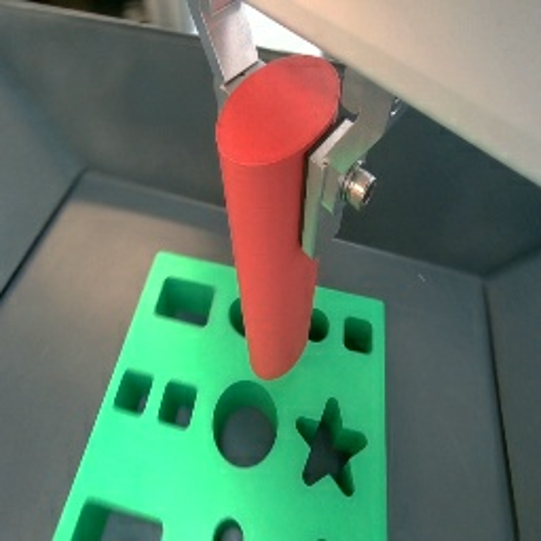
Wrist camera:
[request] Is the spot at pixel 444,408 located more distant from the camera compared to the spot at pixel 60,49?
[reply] no
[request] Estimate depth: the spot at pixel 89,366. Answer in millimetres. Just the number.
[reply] 330
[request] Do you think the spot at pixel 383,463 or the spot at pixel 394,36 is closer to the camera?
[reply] spot at pixel 394,36
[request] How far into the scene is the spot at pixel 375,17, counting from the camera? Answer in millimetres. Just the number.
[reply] 72
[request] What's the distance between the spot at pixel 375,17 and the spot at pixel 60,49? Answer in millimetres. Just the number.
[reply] 418
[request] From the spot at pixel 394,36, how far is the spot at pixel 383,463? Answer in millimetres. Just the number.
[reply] 240
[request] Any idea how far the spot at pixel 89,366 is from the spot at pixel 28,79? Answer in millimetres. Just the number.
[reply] 275
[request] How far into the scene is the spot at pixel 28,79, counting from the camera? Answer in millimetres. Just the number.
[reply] 392
